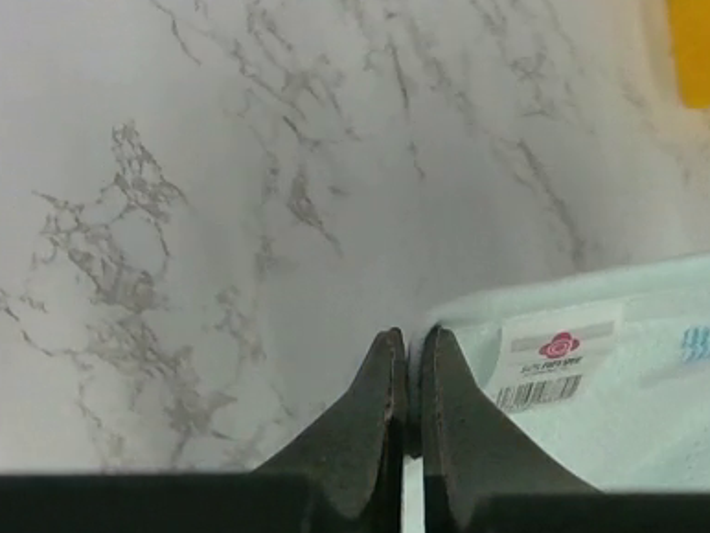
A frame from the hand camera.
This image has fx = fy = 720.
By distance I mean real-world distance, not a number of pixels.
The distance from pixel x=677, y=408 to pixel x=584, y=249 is 25 centimeters.
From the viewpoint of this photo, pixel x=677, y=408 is 21 centimeters away.
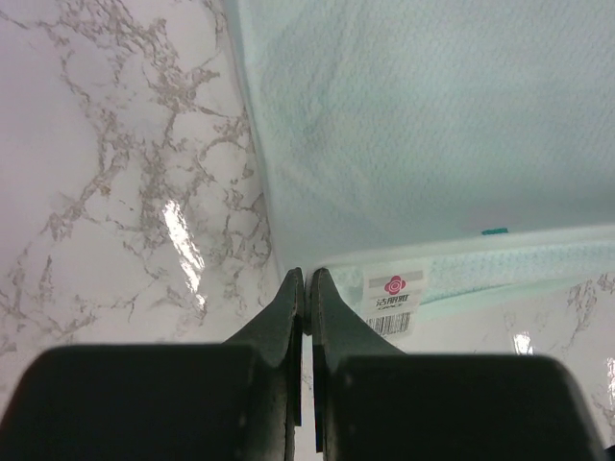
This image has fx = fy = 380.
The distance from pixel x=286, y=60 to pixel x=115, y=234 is 13 centimeters.
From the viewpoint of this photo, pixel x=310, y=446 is 24 centimeters away.
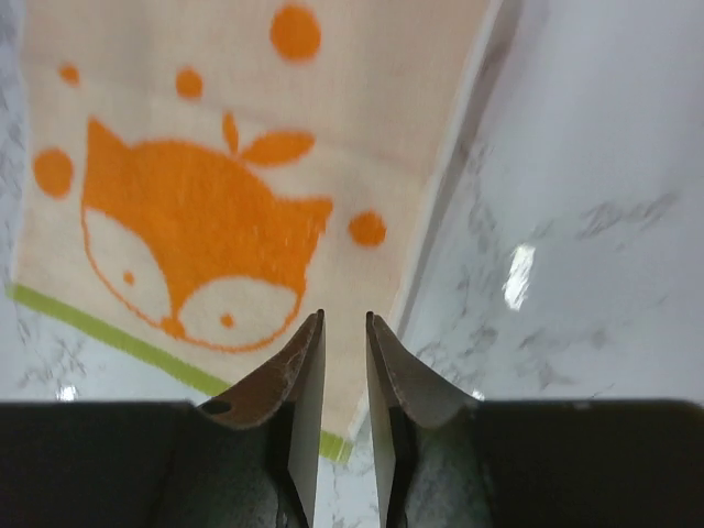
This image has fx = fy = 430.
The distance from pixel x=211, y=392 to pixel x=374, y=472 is 10 centimeters.
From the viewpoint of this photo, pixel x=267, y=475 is 6 centimeters away.
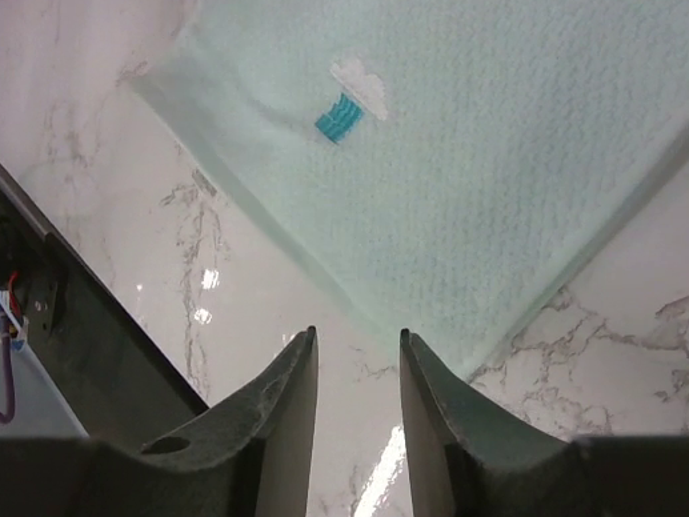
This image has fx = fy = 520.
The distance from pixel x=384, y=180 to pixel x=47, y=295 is 35 centimeters.
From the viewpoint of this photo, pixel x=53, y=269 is 43 centimeters away.
